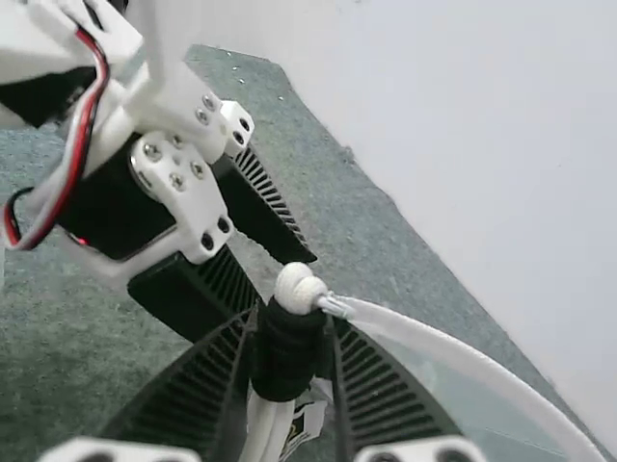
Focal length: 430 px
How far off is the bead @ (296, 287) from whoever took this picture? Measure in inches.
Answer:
~4.9 inches
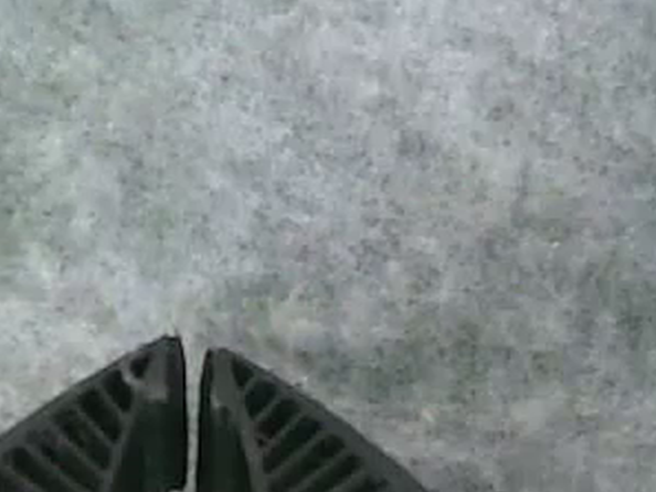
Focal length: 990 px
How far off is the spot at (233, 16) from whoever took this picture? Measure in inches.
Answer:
~5.5 inches
